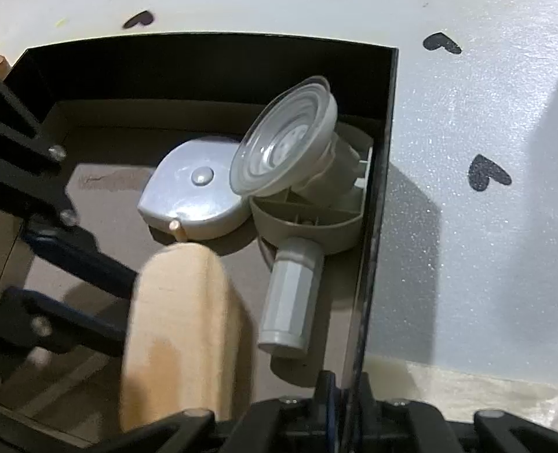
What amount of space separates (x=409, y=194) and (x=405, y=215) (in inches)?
0.51

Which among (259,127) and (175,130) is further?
(175,130)

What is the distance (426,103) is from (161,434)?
9.03 inches

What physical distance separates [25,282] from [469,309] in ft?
0.741

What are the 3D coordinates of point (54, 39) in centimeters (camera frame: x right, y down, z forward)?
(-20.7, -17.1, 32.5)

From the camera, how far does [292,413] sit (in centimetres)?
8.9

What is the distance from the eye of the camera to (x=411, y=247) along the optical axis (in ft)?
0.641

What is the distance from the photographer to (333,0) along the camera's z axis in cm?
30.3

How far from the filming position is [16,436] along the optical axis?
0.165m

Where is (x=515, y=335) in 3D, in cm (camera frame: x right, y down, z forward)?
(10.6, 4.8, 16.9)

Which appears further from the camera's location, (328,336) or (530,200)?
(530,200)

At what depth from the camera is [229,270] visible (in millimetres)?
195

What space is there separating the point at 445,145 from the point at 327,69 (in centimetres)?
8.7

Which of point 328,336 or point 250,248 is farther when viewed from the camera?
point 250,248

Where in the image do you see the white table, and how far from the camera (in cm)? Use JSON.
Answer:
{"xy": [538, 251], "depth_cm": 18.8}

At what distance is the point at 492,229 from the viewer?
196mm

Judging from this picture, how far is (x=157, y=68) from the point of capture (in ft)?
0.660

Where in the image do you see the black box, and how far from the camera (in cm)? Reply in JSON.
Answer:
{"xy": [219, 48], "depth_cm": 18.4}

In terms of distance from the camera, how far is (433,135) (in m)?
0.228
